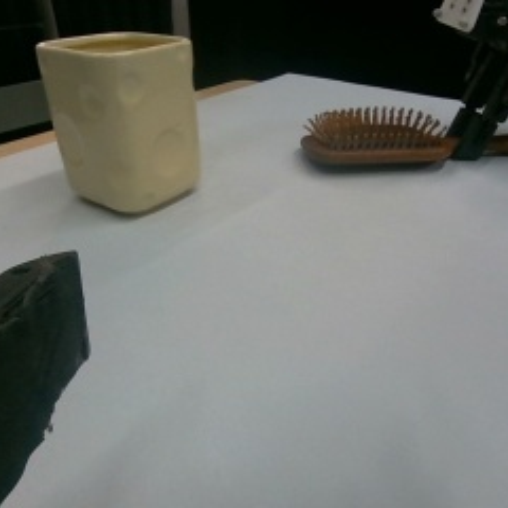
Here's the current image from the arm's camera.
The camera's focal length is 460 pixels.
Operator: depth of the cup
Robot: 27.4 cm
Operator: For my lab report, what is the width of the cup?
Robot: 9.7 cm
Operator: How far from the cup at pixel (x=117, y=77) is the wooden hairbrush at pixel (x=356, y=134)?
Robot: 22.2 cm
